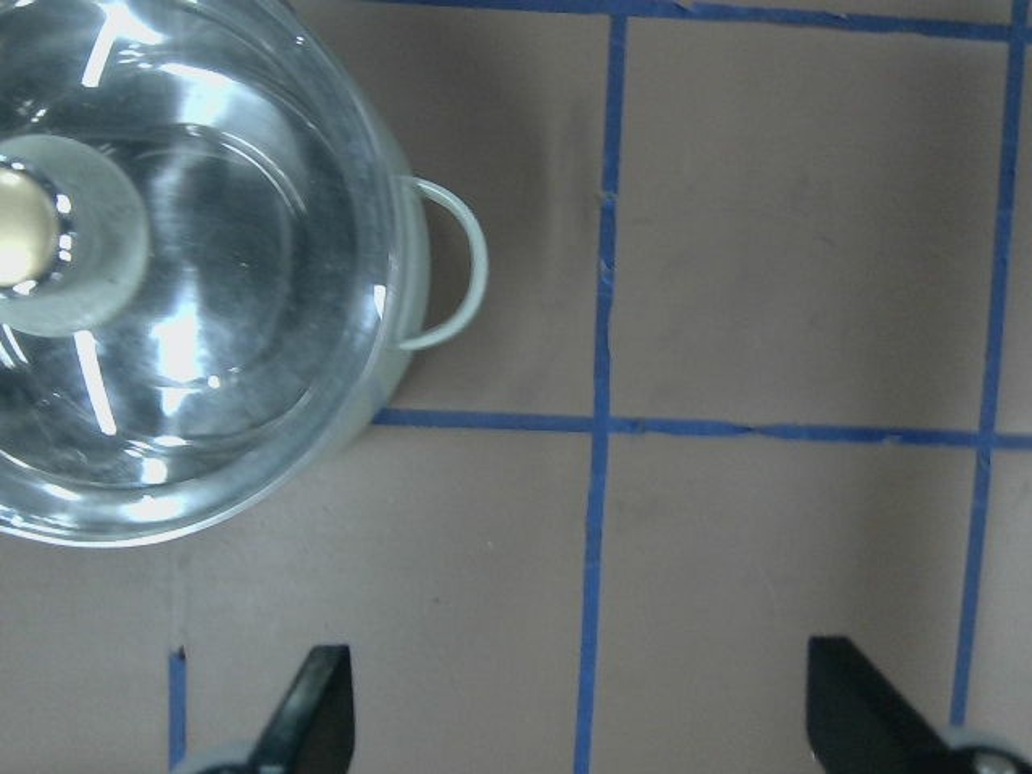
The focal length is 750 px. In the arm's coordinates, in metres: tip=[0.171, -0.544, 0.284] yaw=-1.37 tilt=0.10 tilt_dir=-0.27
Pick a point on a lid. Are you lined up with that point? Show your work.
Lid: at (212, 323)
Where the gripper would land: (520, 473)
Error right in the picture ≈ -0.160 m
Error up in the picture ≈ 0.089 m
Picture right, in the arm's axes = (cos(yaw), sin(yaw)) = (cos(-1.37), sin(-1.37)) = (0.199, -0.980)
Picture up, in the arm's axes = (-sin(yaw), cos(yaw)) = (0.980, 0.199)
Move = error right × picture right + error up × picture up = -0.160 × (0.199, -0.980) + 0.089 × (0.980, 0.199) = (0.055, 0.175) m
Target = tip + move = (0.171, -0.544) + (0.055, 0.175) = (0.226, -0.369) m
Length of the move = √(0.055² + 0.175²) = 0.183 m
Lined up (within 0.02 m)? 0.183 ≥ 0.02, so no
